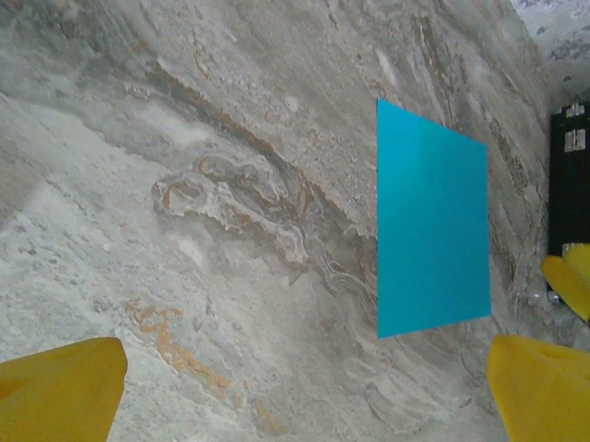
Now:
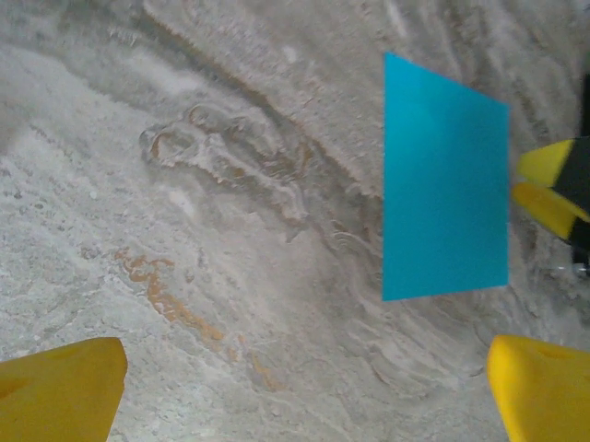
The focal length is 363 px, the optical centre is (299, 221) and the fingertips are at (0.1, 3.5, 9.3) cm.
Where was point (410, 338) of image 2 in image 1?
[404, 373]
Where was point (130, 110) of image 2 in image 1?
[143, 162]
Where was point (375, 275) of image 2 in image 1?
[371, 313]
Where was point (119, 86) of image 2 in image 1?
[133, 138]
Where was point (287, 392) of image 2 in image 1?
[289, 436]
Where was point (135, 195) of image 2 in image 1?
[146, 246]
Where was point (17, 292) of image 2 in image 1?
[28, 350]
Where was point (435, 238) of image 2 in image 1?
[425, 273]
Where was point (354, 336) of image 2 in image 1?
[352, 375]
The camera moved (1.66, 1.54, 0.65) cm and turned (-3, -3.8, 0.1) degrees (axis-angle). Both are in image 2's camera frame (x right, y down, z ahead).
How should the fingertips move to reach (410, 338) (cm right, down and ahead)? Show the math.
Same point in image 1: (404, 373)
Lens distortion: small
With the camera's turn undone = (404, 373) rotated by (3, 3.8, -0.1) degrees = (428, 354)
Shift in x = 428 - 410 = 18 px
Pixels from centre = 428 - 299 = 129 px
Depth = (focal length · move right - pixels from centre · move ahead) / shift = (363 · 1.66 - 129 · 0.65) / 18 = (602.58 - 83.85) / 18 = 518.73 / 18 = 28.8 cm
Right of the camera = (x - centre x) · depth / focal length = (410 - 299) · 28.8 / 363 = 8.8 cm
Down from the camera = (y - centre y) · depth / focal length = (338 - 221) · 28.8 / 363 = 9.3 cm
From the fingertips = (right, down, depth) - fingertips = (8.8, 9.3, 28.8) - (0.1, 3.5, 9.3) = (8.7, 5.8, 19.5) cm
Is that point where the fingertips would close? no
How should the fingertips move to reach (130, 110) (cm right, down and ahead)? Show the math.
Same point in image 1: (143, 162)
Lens distortion: small
With the camera's turn undone = (143, 162) rotated by (3, 3.8, -0.1) degrees = (169, 144)
Shift in x = 169 - 130 = 39 px
Pixels from centre = 169 - 299 = -130 px
Depth = (focal length · move right - pixels from centre · move ahead) / shift = (363 · 1.66 - (-130) · 0.65) / 39 = (602.58 - (-84.5)) / 39 = 687.08 / 39 = 17.6 cm
Right of the camera = (x - centre x) · depth / focal length = (130 - 299) · 17.6 / 363 = -8.2 cm
Down from the camera = (y - centre y) · depth / focal length = (110 - 221) · 17.6 / 363 = -5.4 cm
From the fingertips = (right, down, depth) - fingertips = (-8.2, -5.4, 17.6) - (0.1, 3.5, 9.3) = (-8.3, -8.9, 8.3) cm
Is that point where the fingertips would close? no
